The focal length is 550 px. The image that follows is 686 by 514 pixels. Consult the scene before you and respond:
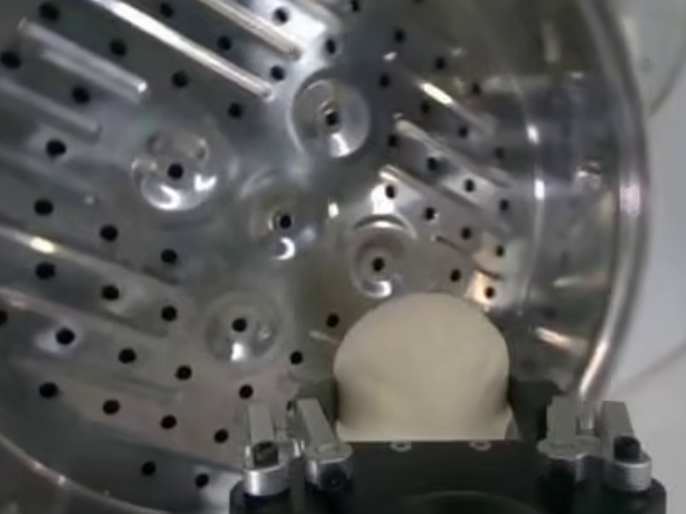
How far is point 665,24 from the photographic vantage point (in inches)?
19.18

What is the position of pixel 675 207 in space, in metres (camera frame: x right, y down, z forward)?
(0.314, -0.047, 0.489)

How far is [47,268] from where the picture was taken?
229 millimetres

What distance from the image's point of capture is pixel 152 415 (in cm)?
24.2

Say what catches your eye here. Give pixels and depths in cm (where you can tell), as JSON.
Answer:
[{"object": "baozi", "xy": [418, 365]}, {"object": "steamer", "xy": [167, 165], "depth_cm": 23.6}]

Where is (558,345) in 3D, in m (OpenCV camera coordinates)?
(0.101, 0.041, 0.248)

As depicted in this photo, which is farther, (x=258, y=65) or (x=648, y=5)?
(x=648, y=5)

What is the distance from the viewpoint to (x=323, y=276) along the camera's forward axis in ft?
0.85

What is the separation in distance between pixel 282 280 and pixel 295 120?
7.1 cm

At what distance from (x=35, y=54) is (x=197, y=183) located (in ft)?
0.24

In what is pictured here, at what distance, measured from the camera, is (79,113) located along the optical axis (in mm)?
224

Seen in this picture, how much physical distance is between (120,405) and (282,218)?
102 mm

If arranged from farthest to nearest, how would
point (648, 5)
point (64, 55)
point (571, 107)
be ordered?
point (648, 5) > point (571, 107) > point (64, 55)

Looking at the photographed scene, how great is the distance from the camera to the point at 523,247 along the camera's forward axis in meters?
0.28

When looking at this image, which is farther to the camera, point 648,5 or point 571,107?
point 648,5

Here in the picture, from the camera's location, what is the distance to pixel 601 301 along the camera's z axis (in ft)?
0.80

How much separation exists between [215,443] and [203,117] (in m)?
0.14

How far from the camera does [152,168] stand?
9.22 inches
